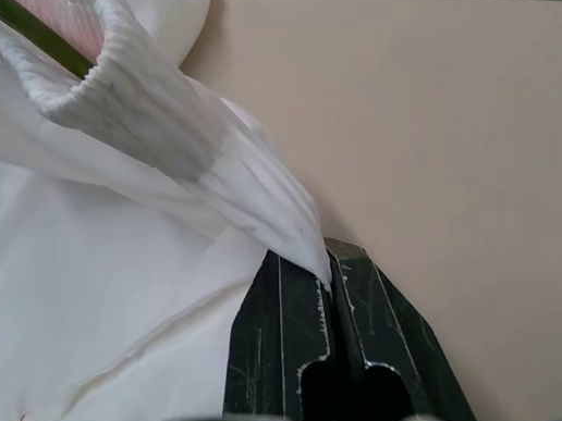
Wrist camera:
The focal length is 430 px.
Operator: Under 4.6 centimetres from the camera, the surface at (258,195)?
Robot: no
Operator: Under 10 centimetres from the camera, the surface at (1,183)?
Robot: no
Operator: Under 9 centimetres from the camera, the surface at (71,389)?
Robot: no
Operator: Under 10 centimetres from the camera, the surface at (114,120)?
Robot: yes
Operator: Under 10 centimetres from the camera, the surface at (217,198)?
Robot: yes
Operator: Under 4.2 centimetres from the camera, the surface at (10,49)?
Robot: no
